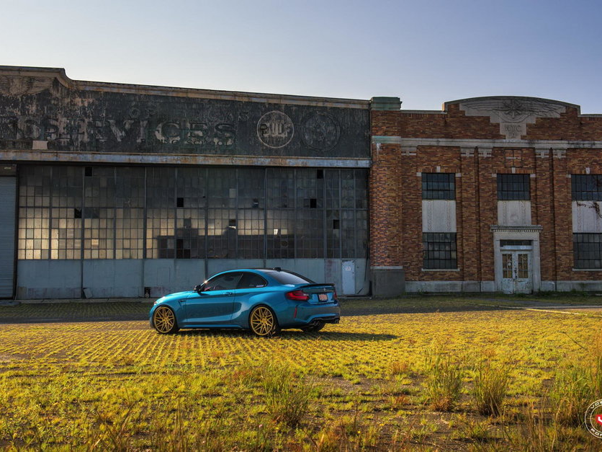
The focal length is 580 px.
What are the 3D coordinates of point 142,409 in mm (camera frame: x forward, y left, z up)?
(5465, 1497, -1739)

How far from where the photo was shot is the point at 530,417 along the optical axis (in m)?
4.41

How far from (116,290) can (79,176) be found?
5499 mm

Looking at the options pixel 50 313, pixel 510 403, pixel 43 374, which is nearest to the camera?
pixel 510 403

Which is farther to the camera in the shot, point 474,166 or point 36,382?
point 474,166

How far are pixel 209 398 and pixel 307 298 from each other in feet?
18.8

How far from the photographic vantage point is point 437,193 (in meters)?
29.7

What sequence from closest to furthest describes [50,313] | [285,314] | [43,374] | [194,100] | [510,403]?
[510,403] → [43,374] → [285,314] → [50,313] → [194,100]

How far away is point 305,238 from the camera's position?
28.3 meters

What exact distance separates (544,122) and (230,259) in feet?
58.7

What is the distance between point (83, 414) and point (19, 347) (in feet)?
19.0

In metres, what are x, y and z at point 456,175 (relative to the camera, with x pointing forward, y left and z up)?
(29.82, -8.05, 2.60)

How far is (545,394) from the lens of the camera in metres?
6.03

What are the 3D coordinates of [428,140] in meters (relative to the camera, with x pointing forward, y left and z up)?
(29.53, -6.53, 4.38)

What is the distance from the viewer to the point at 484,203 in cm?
2980

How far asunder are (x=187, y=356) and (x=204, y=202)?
19128mm

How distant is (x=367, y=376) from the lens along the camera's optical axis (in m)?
7.15

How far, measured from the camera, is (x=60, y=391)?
6009mm

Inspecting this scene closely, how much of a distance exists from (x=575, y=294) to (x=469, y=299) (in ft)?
22.6

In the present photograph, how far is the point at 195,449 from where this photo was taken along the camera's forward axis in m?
3.80

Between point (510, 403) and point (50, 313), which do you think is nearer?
point (510, 403)

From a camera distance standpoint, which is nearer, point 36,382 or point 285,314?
point 36,382

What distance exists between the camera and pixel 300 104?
28.1m
